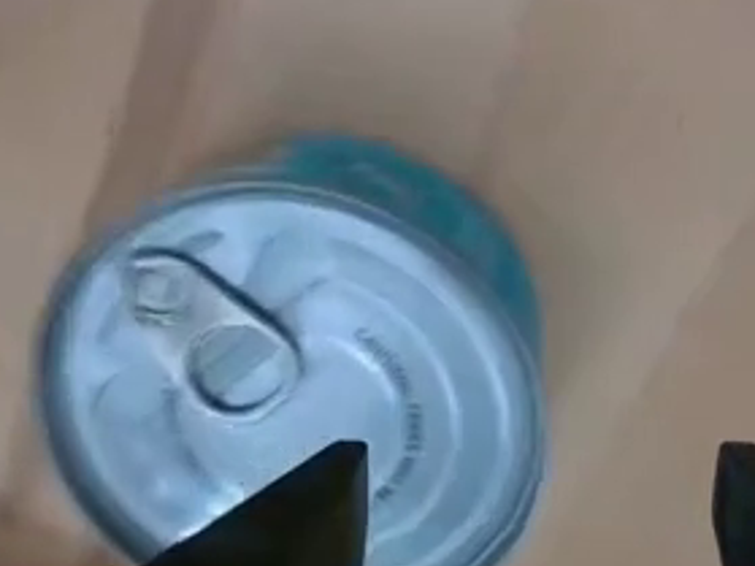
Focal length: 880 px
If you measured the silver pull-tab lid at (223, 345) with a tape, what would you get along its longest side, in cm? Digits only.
3.3
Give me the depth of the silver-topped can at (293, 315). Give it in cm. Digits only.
14.3
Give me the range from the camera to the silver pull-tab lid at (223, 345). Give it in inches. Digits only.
5.7
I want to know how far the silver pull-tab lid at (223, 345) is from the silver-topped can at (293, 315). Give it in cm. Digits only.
1.3
